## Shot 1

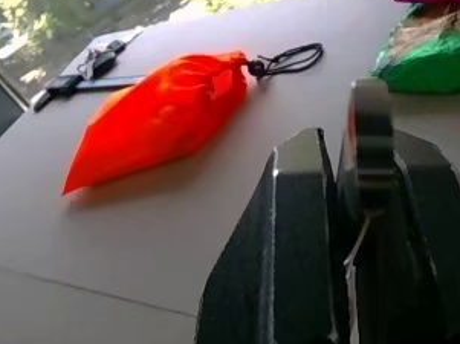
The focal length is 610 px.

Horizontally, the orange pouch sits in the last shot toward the left.
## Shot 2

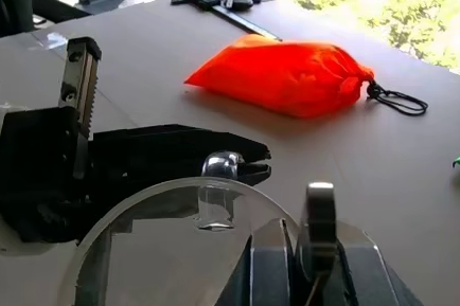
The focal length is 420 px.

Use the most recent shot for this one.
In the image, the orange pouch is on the right.
